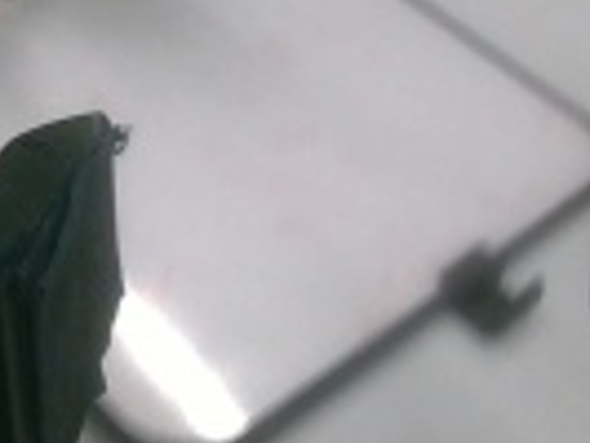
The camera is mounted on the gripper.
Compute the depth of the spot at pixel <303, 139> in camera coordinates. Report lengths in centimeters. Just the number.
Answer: 24.0
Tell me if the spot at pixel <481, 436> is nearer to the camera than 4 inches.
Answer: Nope
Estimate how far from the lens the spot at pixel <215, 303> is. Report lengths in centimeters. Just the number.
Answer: 20.1
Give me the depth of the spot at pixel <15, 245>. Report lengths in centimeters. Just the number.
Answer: 7.4
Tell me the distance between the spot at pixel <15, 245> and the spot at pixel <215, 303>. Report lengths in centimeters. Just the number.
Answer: 12.8
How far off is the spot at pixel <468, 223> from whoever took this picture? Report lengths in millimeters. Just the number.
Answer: 231
